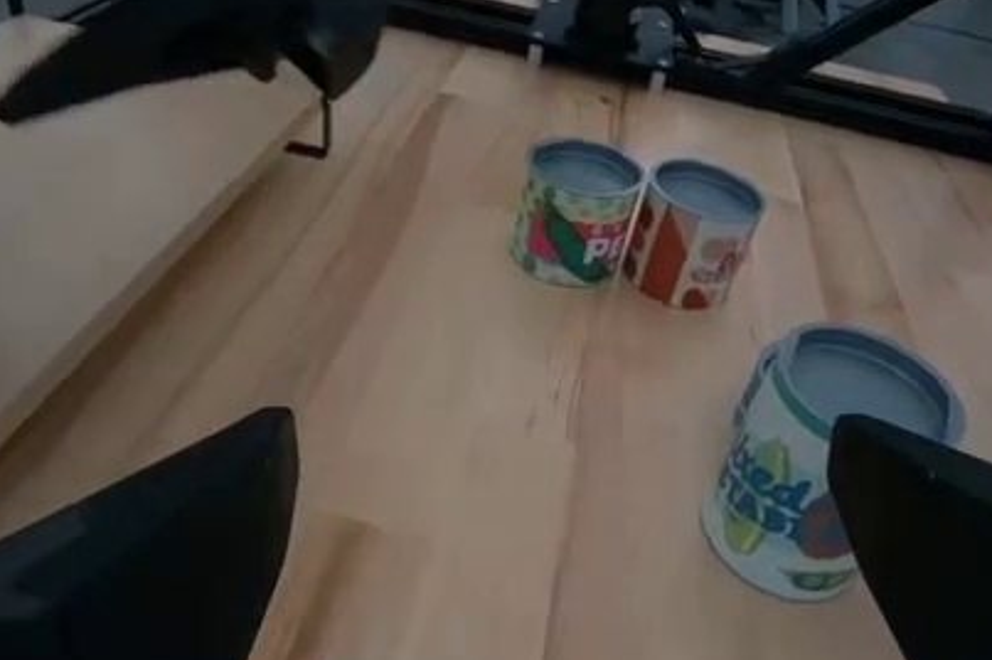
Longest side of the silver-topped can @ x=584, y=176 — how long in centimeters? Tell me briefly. Based on the photo, the length of the silver-topped can @ x=584, y=176 is estimated at 8.0 cm.
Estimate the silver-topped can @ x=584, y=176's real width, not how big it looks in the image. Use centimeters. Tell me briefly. The true width of the silver-topped can @ x=584, y=176 is 5.7 cm.
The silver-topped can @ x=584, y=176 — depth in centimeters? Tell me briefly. The distance from the camera to the silver-topped can @ x=584, y=176 is 43.5 cm.
